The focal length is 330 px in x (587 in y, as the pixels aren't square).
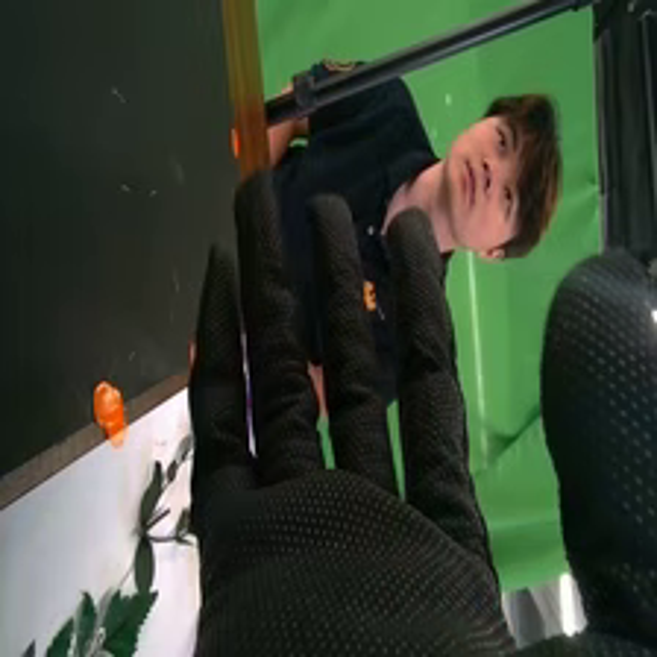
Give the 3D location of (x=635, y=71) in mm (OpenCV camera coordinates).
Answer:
(2175, -1027, 2364)

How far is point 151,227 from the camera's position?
0.212 m

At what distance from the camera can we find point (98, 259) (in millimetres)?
169

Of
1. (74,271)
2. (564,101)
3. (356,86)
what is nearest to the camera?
(74,271)

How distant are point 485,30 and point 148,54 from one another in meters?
0.436

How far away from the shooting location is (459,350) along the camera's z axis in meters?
1.397

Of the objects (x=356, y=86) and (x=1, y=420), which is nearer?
(x=1, y=420)

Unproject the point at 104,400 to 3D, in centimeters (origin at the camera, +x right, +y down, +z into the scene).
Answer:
(-11.4, 2.1, 16.4)

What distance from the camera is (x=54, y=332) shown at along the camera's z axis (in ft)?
0.470

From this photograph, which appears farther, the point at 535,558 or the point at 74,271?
the point at 535,558

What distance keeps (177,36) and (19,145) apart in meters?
0.155

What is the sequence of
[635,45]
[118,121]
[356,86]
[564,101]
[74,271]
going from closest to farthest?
1. [74,271]
2. [118,121]
3. [356,86]
4. [564,101]
5. [635,45]

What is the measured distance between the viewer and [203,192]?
0.284 metres

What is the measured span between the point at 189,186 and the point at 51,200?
0.389 ft

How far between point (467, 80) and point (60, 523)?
5.080ft

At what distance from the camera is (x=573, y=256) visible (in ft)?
4.372

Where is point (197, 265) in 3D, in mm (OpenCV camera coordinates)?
(-107, -27, 264)

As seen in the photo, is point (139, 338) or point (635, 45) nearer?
point (139, 338)

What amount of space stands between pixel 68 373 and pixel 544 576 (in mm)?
1668

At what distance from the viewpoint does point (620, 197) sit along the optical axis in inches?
93.08

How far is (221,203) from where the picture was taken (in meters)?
0.313

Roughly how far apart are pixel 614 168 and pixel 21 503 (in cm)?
319.2

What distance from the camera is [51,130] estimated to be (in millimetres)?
150
